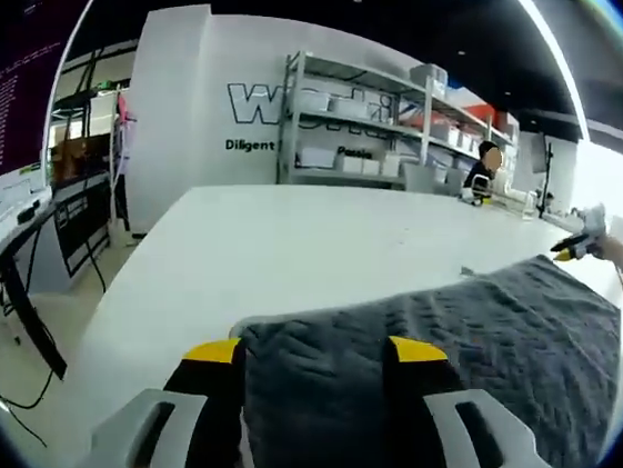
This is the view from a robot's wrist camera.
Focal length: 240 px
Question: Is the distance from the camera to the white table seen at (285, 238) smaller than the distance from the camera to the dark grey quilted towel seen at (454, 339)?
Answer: No.

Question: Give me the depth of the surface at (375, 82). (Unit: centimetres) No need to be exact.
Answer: 228 cm.

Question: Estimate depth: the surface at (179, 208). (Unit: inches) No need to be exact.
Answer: 21 in.

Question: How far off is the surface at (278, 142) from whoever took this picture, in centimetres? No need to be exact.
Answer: 243 cm.

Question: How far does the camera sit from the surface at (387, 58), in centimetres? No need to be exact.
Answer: 246 cm.

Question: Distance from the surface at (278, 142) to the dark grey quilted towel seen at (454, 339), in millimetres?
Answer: 2562 mm.

